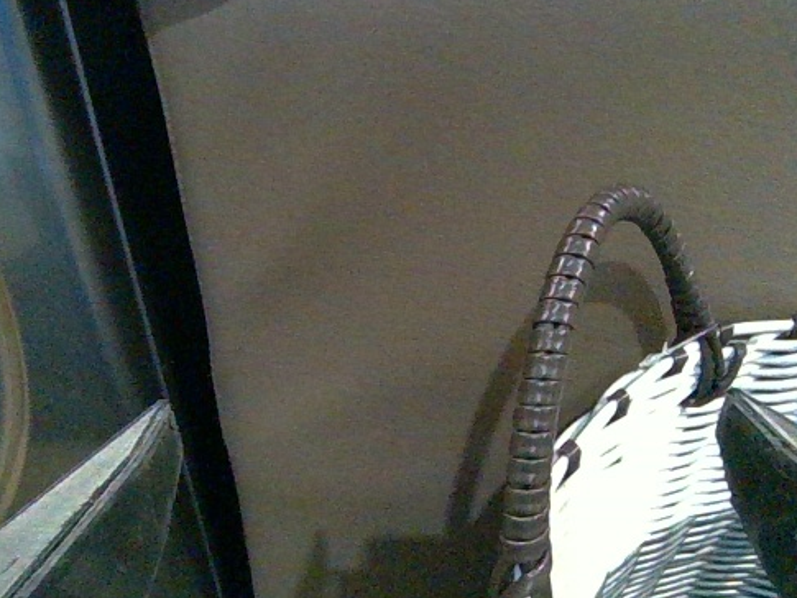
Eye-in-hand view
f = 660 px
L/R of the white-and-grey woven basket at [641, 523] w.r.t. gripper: Right.
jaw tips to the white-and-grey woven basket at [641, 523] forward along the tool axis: 0.121 m.
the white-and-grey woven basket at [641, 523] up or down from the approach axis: Down.
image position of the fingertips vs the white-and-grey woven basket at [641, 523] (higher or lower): Higher.
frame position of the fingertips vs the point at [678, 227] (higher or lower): Lower.
